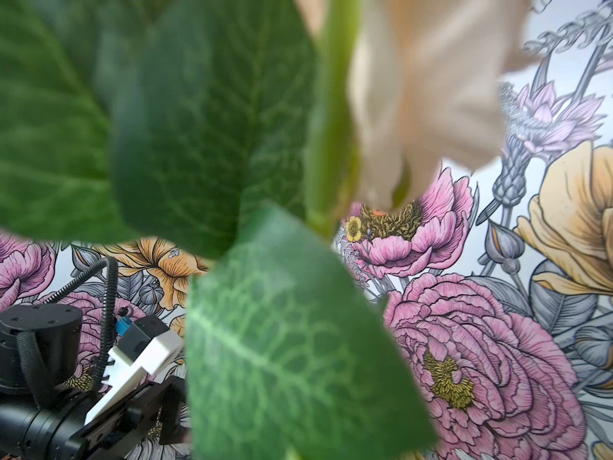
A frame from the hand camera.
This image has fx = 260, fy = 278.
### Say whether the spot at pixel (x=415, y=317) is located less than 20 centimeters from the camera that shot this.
No

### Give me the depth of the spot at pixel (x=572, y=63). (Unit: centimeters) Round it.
31 centimeters

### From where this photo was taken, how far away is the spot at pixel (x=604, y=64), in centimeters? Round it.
29 centimeters

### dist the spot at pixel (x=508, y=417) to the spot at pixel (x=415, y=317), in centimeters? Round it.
19 centimeters

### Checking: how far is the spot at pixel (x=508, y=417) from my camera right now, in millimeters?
396 millimeters

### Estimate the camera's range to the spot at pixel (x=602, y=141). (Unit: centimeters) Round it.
29 centimeters

